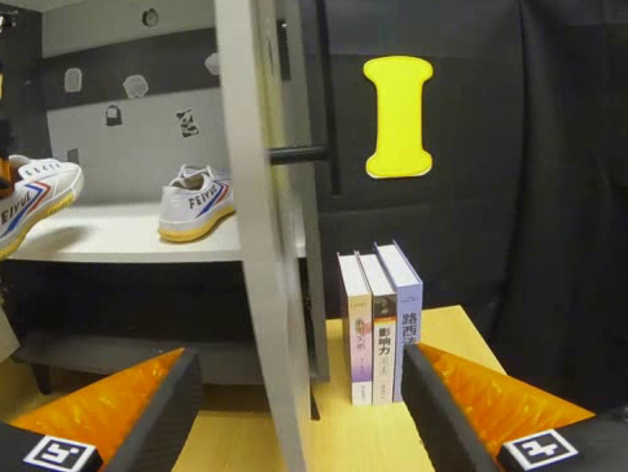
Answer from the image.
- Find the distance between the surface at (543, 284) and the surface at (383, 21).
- 0.94 m
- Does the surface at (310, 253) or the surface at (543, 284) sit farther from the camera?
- The surface at (543, 284)
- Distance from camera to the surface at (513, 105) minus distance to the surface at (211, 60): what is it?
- 0.34 m
